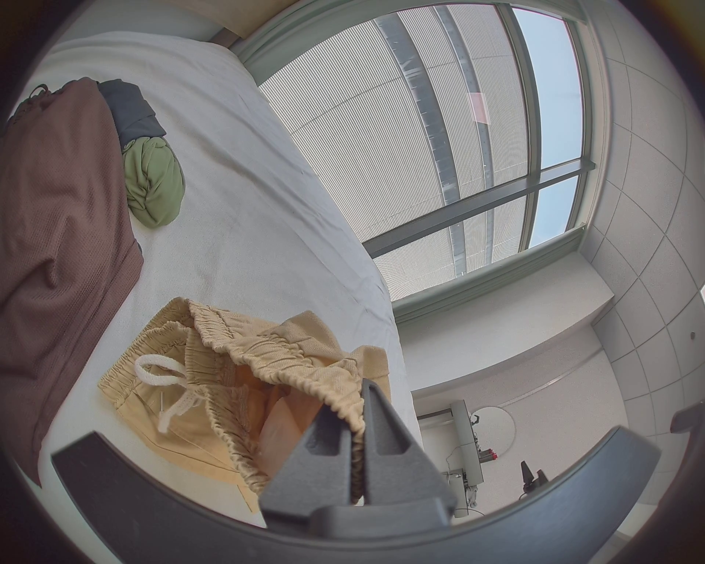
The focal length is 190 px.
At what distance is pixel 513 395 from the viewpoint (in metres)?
1.65

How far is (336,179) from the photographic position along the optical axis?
3.830 ft

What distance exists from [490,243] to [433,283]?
2.328 feet

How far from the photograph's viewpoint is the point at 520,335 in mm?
1543

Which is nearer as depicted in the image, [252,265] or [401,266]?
[252,265]

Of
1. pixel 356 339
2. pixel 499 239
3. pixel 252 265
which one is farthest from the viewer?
pixel 499 239

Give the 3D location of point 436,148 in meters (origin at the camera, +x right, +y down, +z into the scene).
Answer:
(0.561, -0.891, 1.048)

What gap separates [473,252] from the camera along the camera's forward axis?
1655 millimetres

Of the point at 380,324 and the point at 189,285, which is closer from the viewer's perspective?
the point at 189,285

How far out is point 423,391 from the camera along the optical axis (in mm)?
1819

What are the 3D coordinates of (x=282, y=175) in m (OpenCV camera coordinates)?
(-0.229, -0.352, 0.555)

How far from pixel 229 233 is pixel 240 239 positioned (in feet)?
0.08

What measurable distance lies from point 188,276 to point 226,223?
13.1 cm

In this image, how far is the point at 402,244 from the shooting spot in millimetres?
1472

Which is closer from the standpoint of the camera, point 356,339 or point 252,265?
point 252,265

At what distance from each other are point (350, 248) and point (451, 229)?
95.5 cm

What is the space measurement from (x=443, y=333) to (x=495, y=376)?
36.02 inches

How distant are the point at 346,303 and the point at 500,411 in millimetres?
2541

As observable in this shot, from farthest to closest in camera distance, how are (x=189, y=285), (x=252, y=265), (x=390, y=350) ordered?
(x=390, y=350) → (x=252, y=265) → (x=189, y=285)

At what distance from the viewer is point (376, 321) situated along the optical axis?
3.041 ft

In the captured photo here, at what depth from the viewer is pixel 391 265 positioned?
1.68 meters

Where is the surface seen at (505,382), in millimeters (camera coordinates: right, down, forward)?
(1853, 1208, 1743)

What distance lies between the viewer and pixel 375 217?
1430 mm
